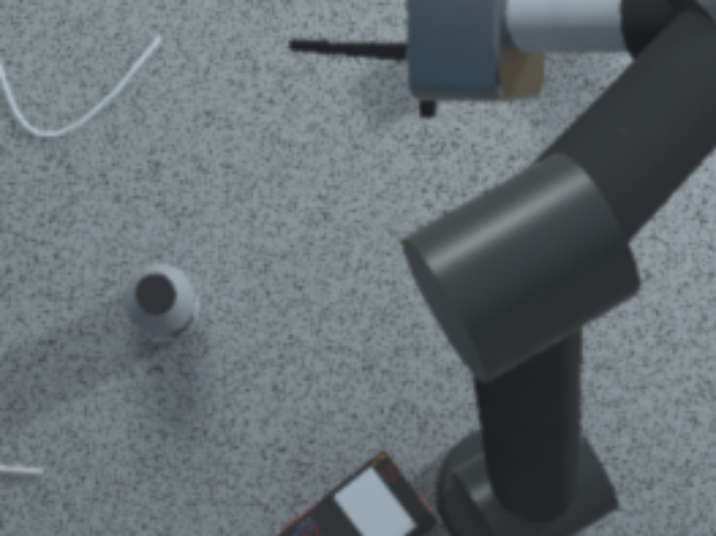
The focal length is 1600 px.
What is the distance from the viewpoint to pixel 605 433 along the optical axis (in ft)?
4.263

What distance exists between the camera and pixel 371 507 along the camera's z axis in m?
1.211

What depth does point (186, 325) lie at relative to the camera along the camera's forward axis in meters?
1.245

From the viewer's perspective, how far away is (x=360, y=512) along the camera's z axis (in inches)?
47.65

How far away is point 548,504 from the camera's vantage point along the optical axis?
3.393 ft

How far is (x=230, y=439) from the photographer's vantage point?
50.64 inches

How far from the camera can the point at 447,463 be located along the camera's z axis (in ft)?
4.126
